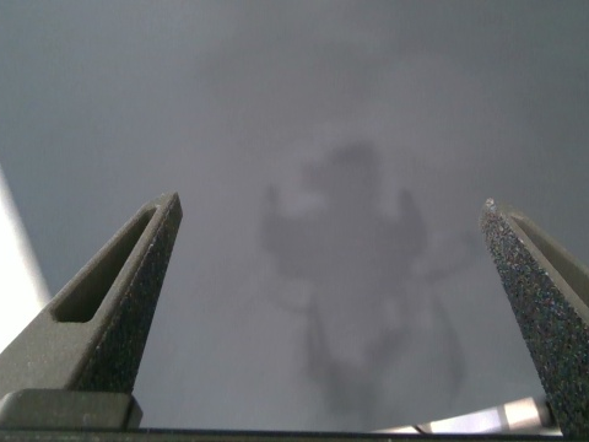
How far from the camera would you say the surface at <300, 413> is?
=> 14.2 in.
So is the surface at <14, 36> further from the camera than 7.4 in, would you say? (yes/no)
=> Yes.
Give me the depth of the surface at <500, 120>.
=> 11.8 in.
what depth is the surface at <572, 149> at
=> 11.7 in.
What's the z-distance of the surface at <339, 323> from the camera?
=> 13.5 in.
So how far away from us is the surface at <421, 221> in this picture?
=> 12.6 in.
I want to know how far the surface at <163, 157> is from the camera.
=> 13.0 in.
What distance separates the surface at <163, 157> from the surface at <14, 36>?
=> 6.0 in.
